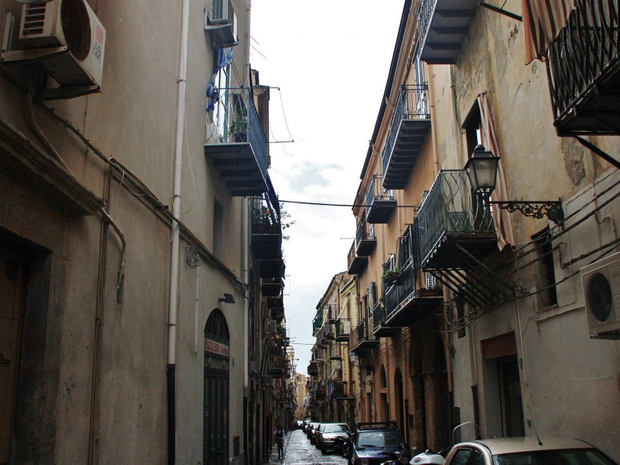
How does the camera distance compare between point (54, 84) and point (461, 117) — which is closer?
point (54, 84)

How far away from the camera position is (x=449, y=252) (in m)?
10.7

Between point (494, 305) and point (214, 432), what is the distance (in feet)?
20.0

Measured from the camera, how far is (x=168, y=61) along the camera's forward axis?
958 cm

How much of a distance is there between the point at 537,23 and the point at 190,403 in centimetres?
773

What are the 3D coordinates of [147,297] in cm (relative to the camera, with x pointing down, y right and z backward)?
(89, -221, -814)

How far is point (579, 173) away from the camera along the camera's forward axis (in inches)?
296

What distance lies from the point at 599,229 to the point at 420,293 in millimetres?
7863

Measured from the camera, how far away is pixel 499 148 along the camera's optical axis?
10.3 metres

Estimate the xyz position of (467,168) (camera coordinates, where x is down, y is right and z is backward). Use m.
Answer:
(-0.93, 2.27, -8.64)

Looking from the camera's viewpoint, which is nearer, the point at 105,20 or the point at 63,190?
the point at 63,190

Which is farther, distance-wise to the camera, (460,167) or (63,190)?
(460,167)

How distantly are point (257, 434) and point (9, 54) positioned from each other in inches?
755

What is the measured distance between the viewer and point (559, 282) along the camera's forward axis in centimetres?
773

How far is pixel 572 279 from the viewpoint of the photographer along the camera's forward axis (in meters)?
7.73

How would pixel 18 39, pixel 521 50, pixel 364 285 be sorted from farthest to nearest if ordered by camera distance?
pixel 364 285
pixel 521 50
pixel 18 39

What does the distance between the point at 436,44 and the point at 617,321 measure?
806 centimetres

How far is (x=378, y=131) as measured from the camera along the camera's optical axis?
2369cm

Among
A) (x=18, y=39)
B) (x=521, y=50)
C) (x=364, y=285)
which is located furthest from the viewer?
(x=364, y=285)

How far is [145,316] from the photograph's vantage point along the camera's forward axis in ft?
26.2

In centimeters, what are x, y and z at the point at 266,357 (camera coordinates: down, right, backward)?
(575, -201, -2763)

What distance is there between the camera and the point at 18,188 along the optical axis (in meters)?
4.79

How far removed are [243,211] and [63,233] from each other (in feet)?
35.7
